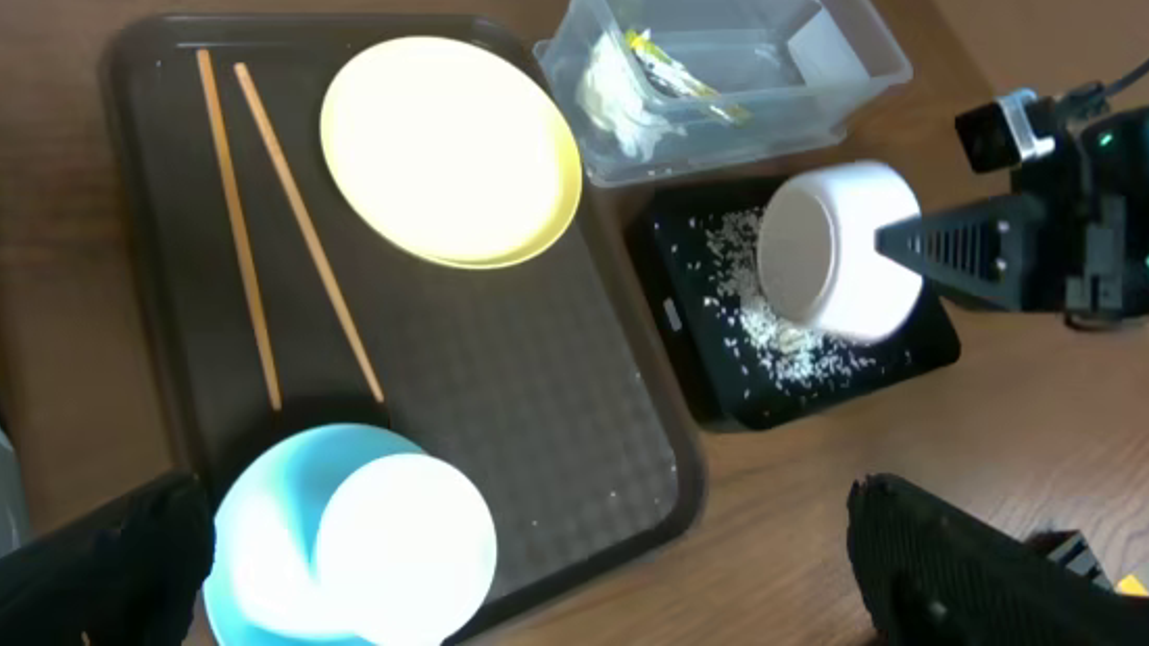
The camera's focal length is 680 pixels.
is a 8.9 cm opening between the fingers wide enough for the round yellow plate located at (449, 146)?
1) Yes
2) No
2

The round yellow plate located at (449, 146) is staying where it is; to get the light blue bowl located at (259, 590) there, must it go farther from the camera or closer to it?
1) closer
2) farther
2

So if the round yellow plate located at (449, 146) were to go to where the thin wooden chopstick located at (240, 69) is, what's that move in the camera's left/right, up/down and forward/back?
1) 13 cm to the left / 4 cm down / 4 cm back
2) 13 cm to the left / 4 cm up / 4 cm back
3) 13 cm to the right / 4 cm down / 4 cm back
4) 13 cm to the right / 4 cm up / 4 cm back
2

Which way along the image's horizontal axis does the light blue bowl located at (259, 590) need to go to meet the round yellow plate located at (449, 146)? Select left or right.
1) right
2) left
1

